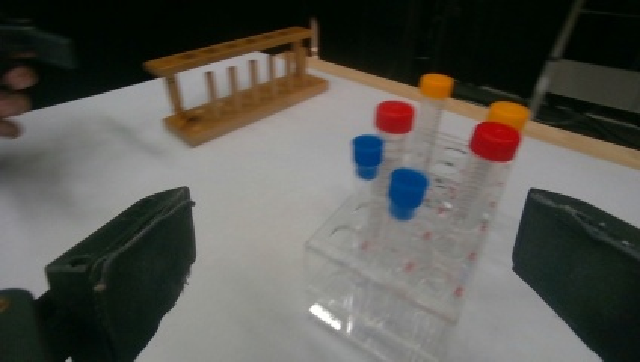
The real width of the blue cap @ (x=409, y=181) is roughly 1.3 cm.
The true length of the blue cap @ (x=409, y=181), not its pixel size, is 2.3 cm.
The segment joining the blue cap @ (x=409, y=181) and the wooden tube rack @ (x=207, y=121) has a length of 32.6 cm.
